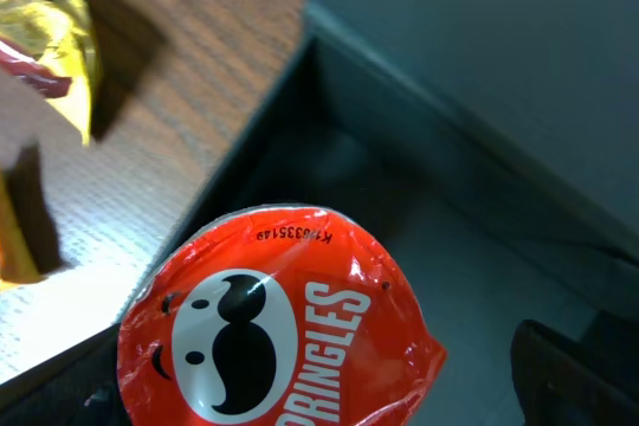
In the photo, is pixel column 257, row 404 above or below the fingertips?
Below.
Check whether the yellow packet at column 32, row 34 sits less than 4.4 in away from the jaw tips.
No.
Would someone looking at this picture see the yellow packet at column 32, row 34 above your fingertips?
Yes.
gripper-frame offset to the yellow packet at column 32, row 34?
4.3 in to the left, 2.8 in up, 3.4 in forward.
